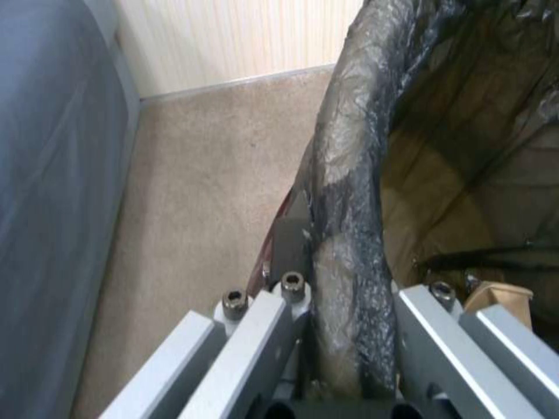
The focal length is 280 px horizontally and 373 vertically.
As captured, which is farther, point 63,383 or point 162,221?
point 162,221

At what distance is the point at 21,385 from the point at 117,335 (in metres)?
0.20

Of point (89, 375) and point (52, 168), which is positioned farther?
point (89, 375)

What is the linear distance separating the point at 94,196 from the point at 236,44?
0.47 m

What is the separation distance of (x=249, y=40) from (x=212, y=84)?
14.1cm

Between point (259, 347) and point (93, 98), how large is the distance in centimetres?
54.4

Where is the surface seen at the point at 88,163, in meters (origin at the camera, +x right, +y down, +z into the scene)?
(-0.305, -0.057, 0.451)

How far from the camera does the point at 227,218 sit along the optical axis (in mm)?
598

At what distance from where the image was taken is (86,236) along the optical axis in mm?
423

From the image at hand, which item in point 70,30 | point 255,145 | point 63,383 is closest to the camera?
point 63,383

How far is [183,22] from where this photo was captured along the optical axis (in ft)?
2.31

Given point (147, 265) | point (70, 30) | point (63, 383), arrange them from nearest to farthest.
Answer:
point (63, 383) < point (70, 30) < point (147, 265)

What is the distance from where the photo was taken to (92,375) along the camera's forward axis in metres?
0.47

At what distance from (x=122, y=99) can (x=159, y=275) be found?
0.29 meters

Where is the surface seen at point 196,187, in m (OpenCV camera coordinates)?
(-0.189, -0.041, 0.646)

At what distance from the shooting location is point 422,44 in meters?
0.15

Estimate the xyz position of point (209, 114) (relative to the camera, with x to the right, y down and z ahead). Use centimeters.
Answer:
(-18.9, -19.5, 76.6)

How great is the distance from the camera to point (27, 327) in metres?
0.31

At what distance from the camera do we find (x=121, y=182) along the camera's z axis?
2.004 ft

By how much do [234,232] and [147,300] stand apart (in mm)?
187

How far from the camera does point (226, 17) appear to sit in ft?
2.33

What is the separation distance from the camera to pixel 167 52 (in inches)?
29.18

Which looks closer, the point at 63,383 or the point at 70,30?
the point at 63,383
